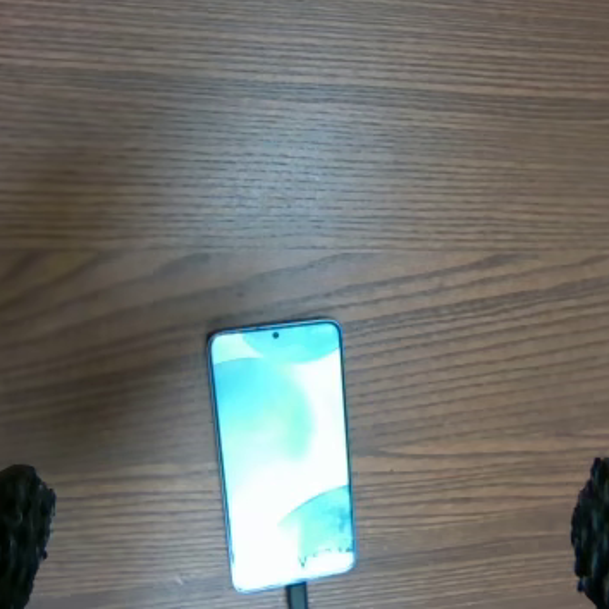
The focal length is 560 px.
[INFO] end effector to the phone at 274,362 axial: 19 centimetres
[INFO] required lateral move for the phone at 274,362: Left
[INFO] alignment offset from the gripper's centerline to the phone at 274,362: Left by 2 centimetres, down by 9 centimetres
